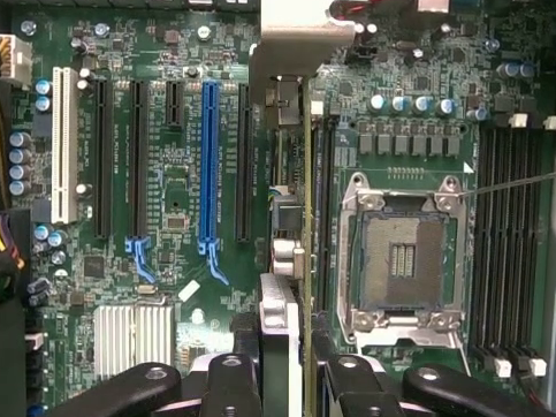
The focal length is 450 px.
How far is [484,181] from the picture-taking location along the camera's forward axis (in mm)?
273

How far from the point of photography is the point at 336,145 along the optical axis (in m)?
0.27

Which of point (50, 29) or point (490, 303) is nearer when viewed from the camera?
point (50, 29)

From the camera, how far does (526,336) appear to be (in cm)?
28.5

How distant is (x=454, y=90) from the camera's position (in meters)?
0.27

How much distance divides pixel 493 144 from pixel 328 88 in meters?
0.10

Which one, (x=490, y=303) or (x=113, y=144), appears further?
(x=490, y=303)

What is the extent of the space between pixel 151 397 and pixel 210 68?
20.5 centimetres

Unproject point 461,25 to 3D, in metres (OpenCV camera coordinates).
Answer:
(0.108, -0.108, 0.268)

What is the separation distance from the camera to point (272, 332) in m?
0.13

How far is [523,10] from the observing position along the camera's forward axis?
10.67 inches

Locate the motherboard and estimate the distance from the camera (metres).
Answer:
(406, 91), 0.268 metres

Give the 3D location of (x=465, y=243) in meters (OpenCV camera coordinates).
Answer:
(0.113, 0.021, 0.279)

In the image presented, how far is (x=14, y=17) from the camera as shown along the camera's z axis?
24.5cm

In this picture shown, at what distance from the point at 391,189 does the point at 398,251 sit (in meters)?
0.04

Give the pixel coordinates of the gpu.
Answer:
(288, 251)

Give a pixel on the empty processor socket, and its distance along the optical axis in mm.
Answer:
[397, 258], 276 mm

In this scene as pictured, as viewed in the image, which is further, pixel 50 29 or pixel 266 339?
pixel 50 29

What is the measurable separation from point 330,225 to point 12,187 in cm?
18.2

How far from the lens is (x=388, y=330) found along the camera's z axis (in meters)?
0.27
